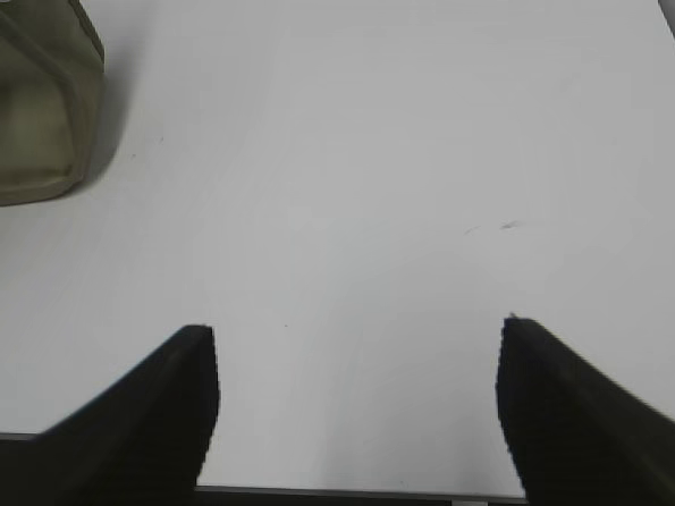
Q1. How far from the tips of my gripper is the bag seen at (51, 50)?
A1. 35.1 centimetres

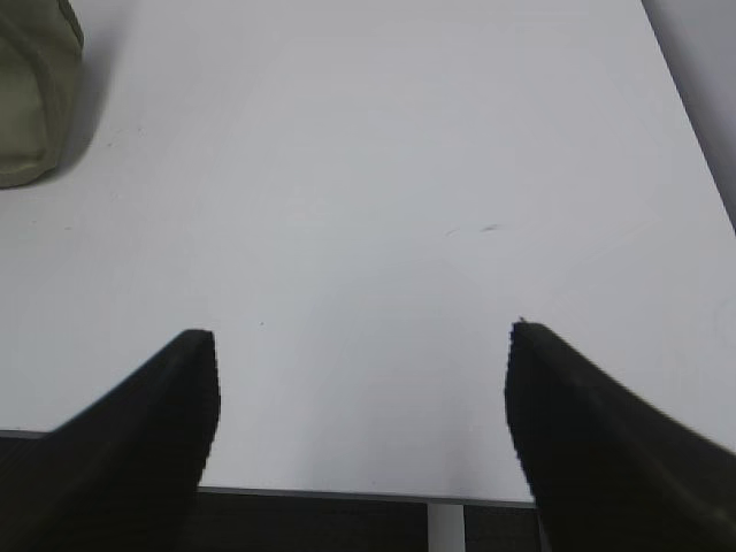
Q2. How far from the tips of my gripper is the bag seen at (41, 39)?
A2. 37.0 centimetres

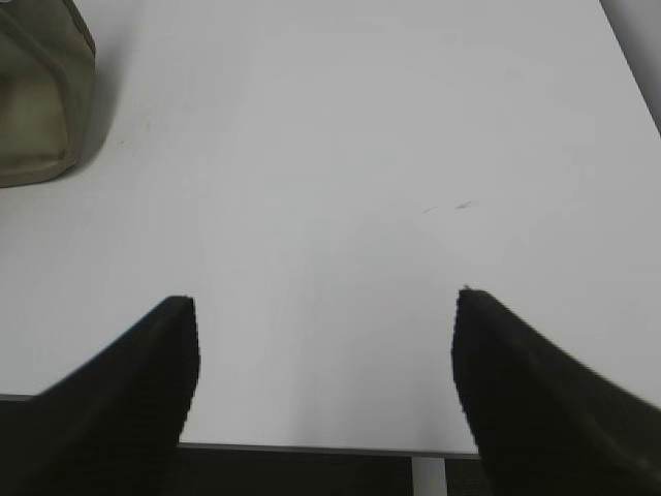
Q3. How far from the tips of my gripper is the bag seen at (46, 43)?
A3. 35.2 centimetres

